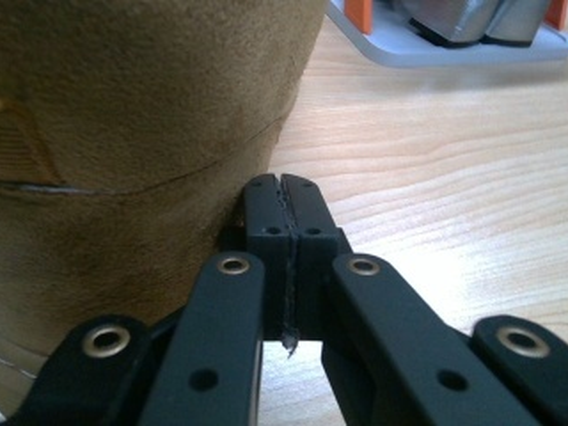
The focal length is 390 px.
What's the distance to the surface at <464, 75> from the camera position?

approximately 33.9 cm

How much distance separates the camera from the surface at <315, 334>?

approximately 8.9 cm

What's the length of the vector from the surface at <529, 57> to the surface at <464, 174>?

approximately 21.3 cm

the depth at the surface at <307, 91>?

approximately 27.6 cm

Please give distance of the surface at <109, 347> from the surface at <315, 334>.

approximately 4.7 cm

